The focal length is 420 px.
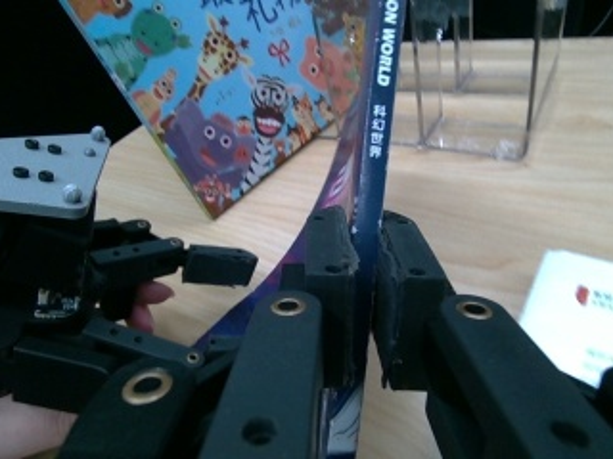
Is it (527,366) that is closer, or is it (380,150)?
(527,366)

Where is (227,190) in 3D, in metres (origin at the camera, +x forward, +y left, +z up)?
(0.349, 0.065, 0.033)

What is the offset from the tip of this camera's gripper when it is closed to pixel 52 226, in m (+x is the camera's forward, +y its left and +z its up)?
(0.033, 0.100, 0.007)

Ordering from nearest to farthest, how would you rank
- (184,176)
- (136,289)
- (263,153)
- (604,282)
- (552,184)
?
(604,282) < (136,289) < (552,184) < (184,176) < (263,153)

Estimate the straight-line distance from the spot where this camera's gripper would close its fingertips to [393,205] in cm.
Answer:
20.0

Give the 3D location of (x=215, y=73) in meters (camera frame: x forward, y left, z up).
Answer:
(0.326, 0.070, 0.121)

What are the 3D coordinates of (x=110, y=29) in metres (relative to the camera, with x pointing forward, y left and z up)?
(0.275, 0.128, 0.131)

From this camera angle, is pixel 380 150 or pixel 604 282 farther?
pixel 604 282

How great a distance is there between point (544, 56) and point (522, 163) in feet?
0.244

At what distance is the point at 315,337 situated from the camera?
6.2cm

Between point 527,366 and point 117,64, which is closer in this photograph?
point 527,366

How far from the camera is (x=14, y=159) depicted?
14.6cm

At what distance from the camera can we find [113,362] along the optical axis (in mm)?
159

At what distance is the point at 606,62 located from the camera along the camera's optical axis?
37.5 centimetres

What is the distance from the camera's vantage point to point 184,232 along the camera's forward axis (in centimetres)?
34.6

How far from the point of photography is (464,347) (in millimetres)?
61

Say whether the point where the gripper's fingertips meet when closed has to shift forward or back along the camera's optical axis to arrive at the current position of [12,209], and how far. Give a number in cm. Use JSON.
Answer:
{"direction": "forward", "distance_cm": 2.1}

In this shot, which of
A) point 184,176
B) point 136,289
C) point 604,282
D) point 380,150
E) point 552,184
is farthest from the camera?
point 184,176

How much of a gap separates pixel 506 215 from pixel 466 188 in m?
0.039

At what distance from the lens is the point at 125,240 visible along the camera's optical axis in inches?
8.91

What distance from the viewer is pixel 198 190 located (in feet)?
1.091

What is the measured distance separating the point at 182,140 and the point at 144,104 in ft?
0.119

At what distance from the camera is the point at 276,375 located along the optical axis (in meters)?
0.055

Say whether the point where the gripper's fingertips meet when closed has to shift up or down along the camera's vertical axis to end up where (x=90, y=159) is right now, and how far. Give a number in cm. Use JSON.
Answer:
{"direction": "up", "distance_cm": 3.3}

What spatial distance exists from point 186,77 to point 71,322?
0.212 meters

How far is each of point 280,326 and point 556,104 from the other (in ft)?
1.232

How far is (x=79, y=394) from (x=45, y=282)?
43 mm
